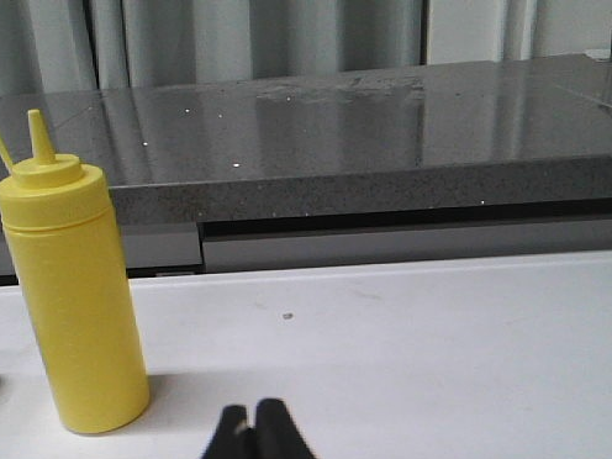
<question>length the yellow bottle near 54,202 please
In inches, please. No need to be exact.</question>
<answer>8 inches</answer>
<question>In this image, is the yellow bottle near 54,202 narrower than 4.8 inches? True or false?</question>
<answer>True</answer>
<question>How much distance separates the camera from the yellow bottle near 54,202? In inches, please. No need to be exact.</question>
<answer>13 inches</answer>
